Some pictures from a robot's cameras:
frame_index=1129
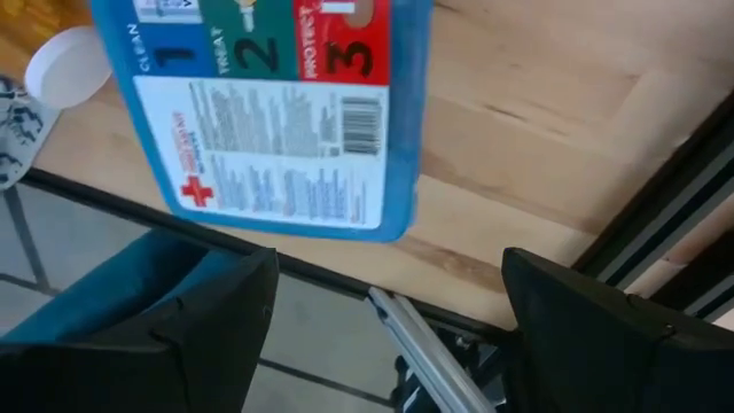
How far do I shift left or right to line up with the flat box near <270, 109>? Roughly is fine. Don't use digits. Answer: five centimetres left
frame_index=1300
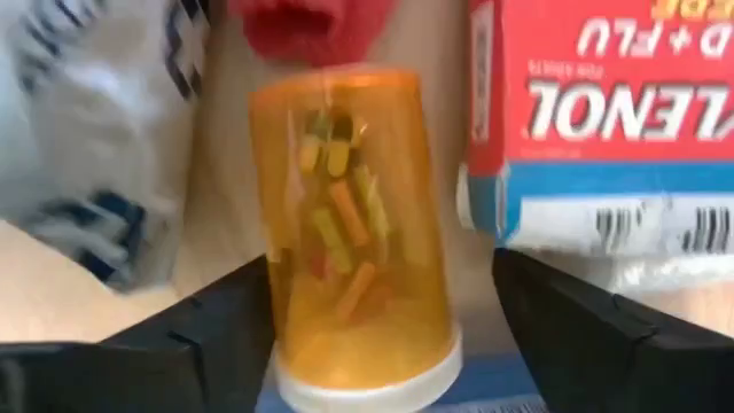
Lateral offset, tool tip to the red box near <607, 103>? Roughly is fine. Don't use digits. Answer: four centimetres right
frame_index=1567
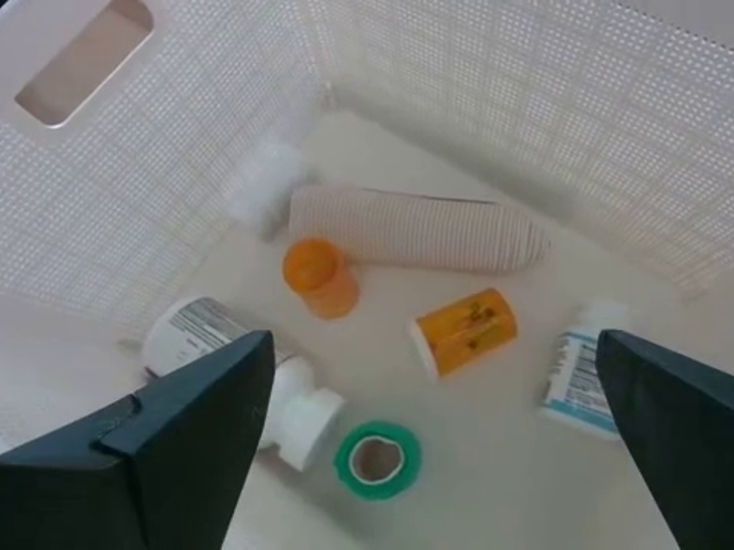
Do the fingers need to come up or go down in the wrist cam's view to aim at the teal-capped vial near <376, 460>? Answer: down
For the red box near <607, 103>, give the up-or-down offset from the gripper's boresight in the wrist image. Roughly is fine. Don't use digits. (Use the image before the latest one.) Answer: five centimetres up
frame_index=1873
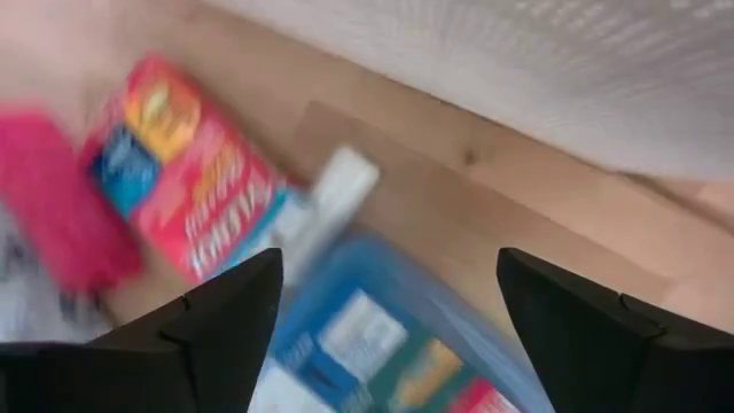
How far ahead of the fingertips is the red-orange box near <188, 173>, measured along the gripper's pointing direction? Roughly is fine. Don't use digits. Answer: nine centimetres
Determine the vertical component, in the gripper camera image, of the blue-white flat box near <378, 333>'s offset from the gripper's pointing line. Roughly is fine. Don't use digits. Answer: six centimetres down
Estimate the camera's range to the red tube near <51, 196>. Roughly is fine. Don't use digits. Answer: twenty centimetres
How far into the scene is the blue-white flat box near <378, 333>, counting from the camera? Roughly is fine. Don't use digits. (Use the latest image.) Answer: seventeen centimetres
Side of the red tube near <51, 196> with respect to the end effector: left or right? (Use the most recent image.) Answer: left
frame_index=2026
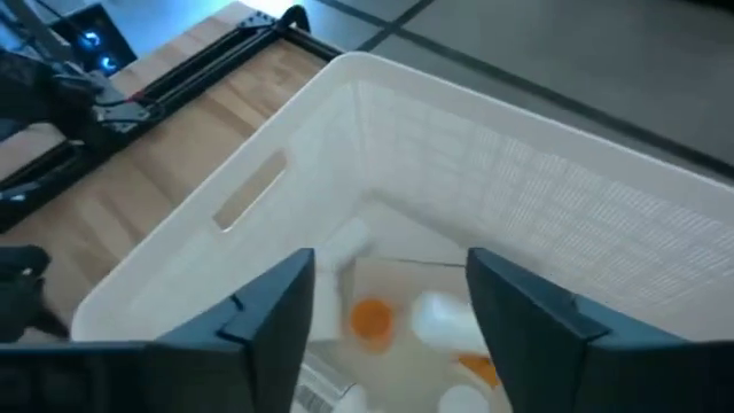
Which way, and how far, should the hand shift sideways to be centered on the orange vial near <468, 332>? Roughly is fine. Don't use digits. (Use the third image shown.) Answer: three centimetres right
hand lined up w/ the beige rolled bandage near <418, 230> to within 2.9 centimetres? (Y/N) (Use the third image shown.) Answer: N
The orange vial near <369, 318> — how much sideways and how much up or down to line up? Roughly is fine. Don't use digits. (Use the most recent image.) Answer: one centimetre left, eighteen centimetres down
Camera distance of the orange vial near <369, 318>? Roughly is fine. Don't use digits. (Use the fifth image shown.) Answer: thirty-eight centimetres
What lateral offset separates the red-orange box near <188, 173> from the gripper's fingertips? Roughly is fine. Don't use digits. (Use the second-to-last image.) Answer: ten centimetres left
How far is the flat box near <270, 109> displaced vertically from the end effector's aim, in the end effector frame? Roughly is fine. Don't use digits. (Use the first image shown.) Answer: four centimetres up
